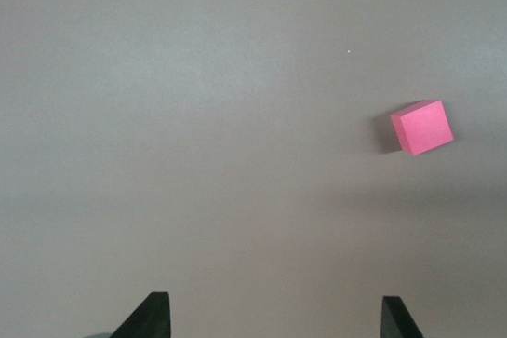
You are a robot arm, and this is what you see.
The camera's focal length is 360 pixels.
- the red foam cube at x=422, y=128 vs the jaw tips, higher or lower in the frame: higher
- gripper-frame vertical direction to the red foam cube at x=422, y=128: up
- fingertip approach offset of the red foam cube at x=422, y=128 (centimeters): 34.0
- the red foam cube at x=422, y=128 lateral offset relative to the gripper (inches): right: 7.1
